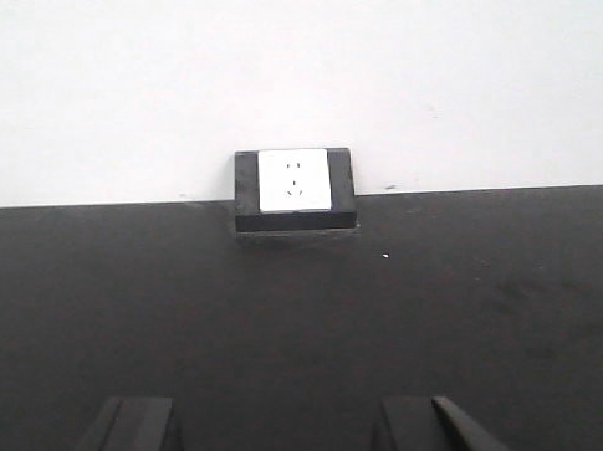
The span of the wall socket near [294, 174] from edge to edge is 8.5 cm.
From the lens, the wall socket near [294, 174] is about 74.8 cm away.
